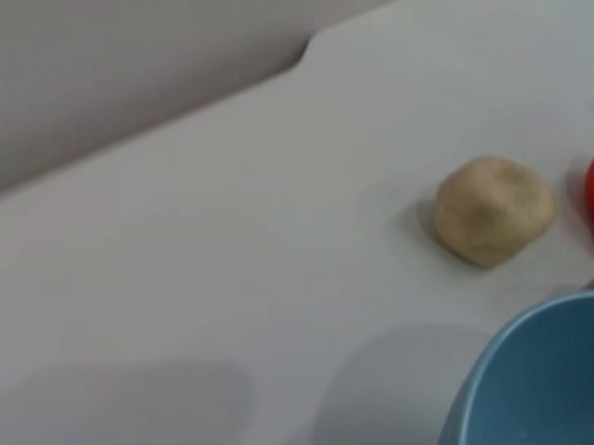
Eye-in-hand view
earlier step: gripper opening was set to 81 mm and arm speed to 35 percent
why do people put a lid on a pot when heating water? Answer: it keeps the heat in so the water boils faster.
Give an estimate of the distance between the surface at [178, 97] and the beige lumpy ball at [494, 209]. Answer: Straight-line distance, the surface at [178, 97] to the beige lumpy ball at [494, 209]: 8.4 in.
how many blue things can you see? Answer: there's one blue thing, in the bottom right corner.
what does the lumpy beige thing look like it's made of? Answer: something soft like dough or clay
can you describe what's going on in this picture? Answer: it's a slightly blurry view of a pale surface with a lumpy beige ball on the right and part of a rounded blue container in the bottom right corner. a bit of something red pokes in at the right edge, and a plain greyish area fills the top left.
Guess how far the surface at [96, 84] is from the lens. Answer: As far as I can tell, the surface at [96, 84] is 12.7 in from the camera.
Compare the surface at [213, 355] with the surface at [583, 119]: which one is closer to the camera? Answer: Between the surface at [213, 355] and the surface at [583, 119], the lens is nearest to the surface at [213, 355].
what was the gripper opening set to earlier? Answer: 81 mm
